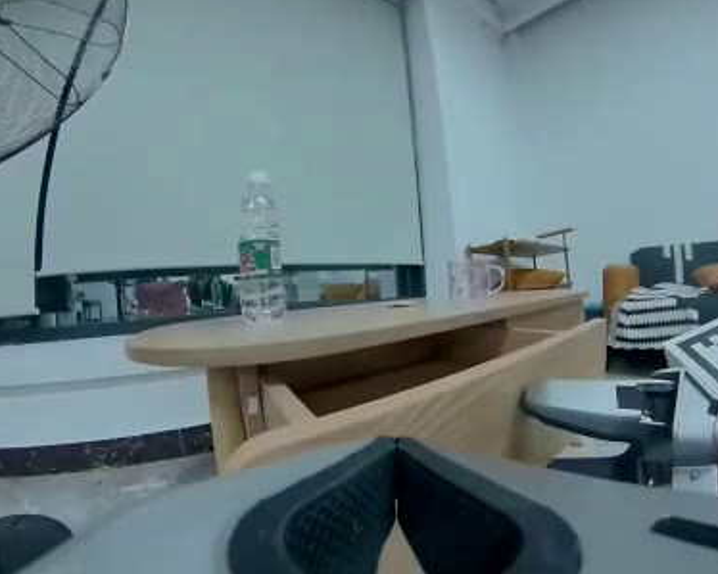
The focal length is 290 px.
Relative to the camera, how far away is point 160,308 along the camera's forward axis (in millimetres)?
1165

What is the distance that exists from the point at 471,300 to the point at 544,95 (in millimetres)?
2418

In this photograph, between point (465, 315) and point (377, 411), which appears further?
point (465, 315)

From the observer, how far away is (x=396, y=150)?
159.0cm

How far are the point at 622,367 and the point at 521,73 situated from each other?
244.7cm

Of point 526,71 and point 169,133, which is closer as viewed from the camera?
point 169,133

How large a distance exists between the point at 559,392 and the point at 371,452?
147mm

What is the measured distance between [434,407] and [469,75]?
2.28 meters

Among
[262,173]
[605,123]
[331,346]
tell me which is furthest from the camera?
[605,123]

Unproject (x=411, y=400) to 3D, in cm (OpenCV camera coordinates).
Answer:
(2.5, 5.5, 13.2)

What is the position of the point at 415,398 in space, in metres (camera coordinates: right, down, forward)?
(0.027, 0.054, 0.133)

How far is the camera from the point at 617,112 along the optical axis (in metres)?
1.39

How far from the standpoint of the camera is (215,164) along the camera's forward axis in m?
1.11

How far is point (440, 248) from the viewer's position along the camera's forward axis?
1.57m

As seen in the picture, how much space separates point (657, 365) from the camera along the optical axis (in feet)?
3.30

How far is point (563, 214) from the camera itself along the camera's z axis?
1.83 metres

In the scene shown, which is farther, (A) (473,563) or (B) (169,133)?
(B) (169,133)

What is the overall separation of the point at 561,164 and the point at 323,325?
236.1 cm

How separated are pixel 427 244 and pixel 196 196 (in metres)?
1.20

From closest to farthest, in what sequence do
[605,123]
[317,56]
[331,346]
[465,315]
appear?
[331,346]
[465,315]
[317,56]
[605,123]

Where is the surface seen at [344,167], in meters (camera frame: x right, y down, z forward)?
(-0.080, -0.600, 1.417)

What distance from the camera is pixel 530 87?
1909 mm

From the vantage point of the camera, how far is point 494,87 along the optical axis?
182.2 centimetres
